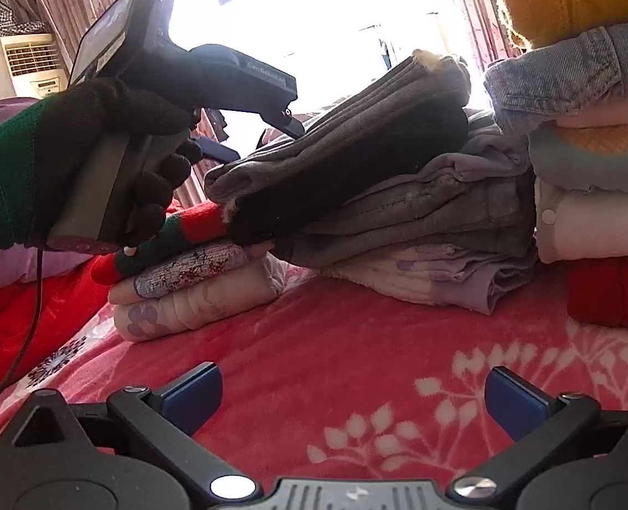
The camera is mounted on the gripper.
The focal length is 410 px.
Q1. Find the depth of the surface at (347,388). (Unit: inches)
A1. about 10 inches

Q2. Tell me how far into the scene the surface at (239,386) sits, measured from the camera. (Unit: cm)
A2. about 30 centimeters

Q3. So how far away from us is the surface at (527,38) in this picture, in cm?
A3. about 17 centimeters

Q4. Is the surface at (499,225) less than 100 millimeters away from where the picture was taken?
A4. no

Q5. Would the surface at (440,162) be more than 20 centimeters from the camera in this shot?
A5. yes

